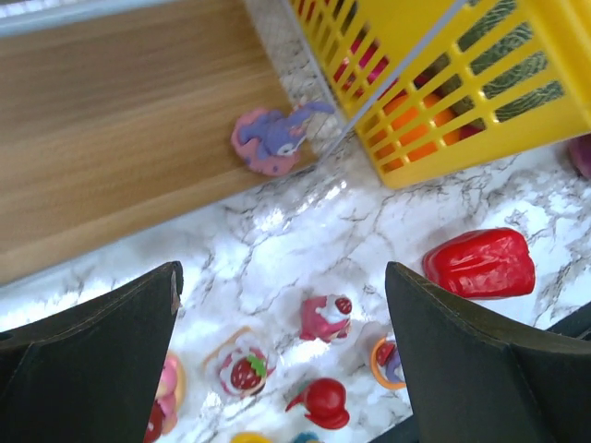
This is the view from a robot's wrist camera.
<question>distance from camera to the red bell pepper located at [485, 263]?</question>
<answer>12.5 in</answer>
